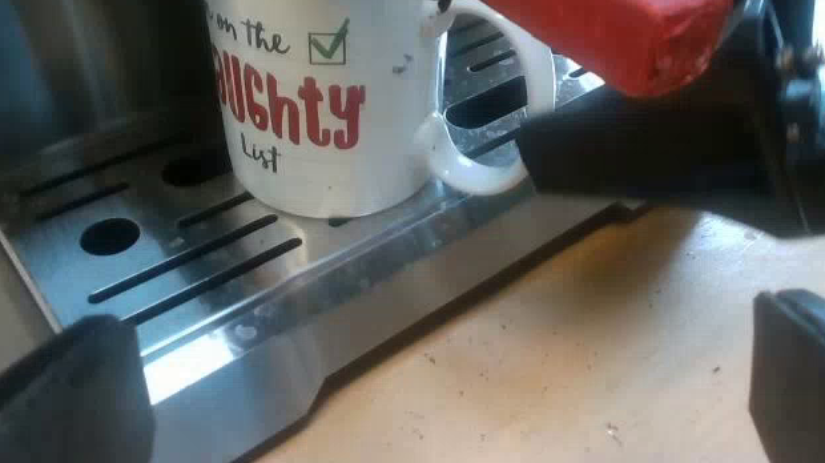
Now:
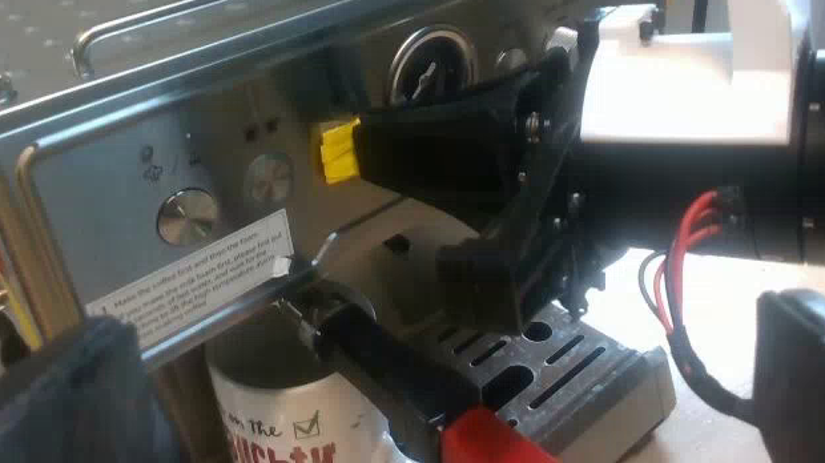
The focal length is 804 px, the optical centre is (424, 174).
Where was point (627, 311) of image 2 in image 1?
hidden
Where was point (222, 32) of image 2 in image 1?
out of view
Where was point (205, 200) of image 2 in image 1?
out of view
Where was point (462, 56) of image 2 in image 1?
out of view
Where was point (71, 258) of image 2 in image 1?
out of view
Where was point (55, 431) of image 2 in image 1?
on the gripper
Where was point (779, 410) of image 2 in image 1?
on the gripper
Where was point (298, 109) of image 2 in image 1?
out of view
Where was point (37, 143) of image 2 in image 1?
out of view
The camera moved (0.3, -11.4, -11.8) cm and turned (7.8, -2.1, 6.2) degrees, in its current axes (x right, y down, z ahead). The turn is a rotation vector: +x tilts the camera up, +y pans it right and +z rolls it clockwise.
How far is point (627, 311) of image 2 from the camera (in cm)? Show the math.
Same point in image 1: hidden, so can't triangulate
Estimated depth ≈ 59.3 cm
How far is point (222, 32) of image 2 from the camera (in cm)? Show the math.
Same point in image 1: out of view, so can't triangulate
Estimated depth ≈ 24.2 cm
